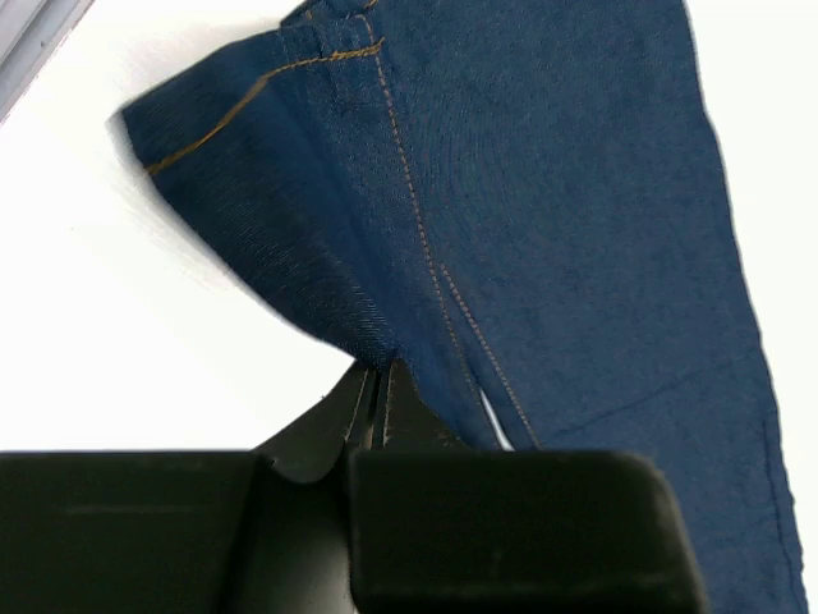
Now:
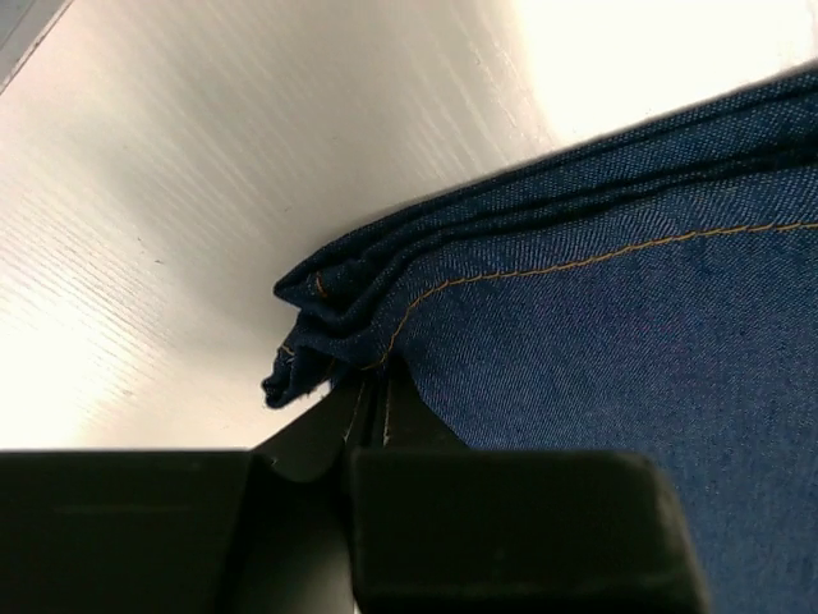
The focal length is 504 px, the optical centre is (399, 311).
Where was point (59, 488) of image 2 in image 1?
on the gripper
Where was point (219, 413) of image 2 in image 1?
[120, 338]
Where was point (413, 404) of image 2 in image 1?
on the gripper
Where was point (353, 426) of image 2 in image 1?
on the gripper
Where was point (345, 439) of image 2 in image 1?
on the gripper
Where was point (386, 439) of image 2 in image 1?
on the gripper
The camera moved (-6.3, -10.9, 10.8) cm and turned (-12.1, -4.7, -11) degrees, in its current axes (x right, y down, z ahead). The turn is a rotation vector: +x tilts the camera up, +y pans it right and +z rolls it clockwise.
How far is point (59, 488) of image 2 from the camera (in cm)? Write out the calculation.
In image 1: it moves with the camera, so can't triangulate
Depth ≈ 3.3 cm
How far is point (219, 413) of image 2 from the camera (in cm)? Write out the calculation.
In image 1: (120, 338)
Lens distortion: small
With the camera's turn undone = (120, 338) rotated by (12.1, 4.7, 11) degrees = (176, 183)
Disparity in y = 183 - 413 = -230 px
Pixels from centre = 183 - 311 = -128 px
Depth = (focal length × move down - pixels from centre × move ahead) / disparity = (504 × (-10.9) - (-128) × 10.8) / (-230) = (-5493.6 - (-1382.4)) / (-230) = -4111.2 / (-230) = 17.9 cm
